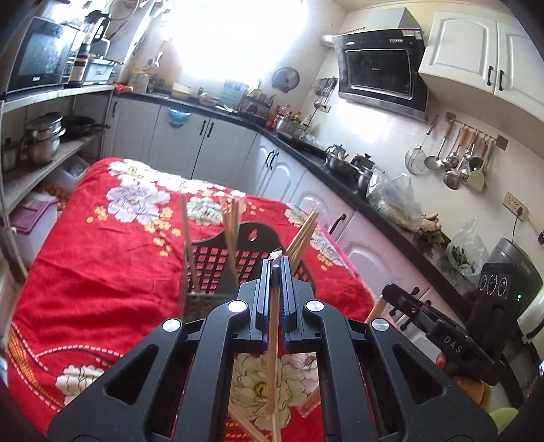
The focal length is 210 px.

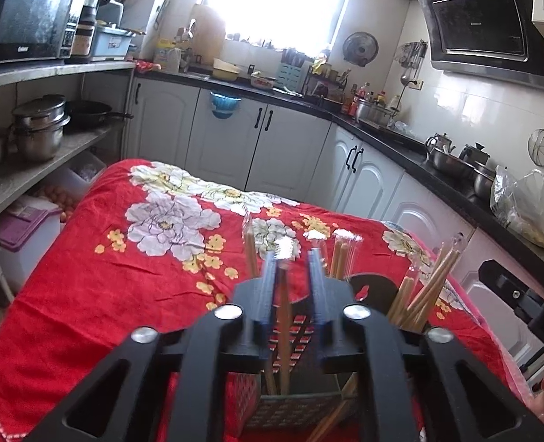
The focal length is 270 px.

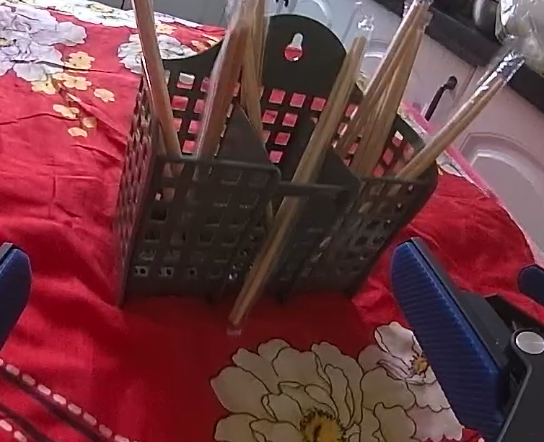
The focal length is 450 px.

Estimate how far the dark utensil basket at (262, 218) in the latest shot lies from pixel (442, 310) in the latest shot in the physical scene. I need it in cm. About 15.1 centimetres.
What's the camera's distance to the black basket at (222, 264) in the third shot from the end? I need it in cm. About 28.2 centimetres.
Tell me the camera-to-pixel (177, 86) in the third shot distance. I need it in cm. About 23.8 centimetres.
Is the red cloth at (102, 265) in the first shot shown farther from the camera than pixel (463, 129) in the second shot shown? No.
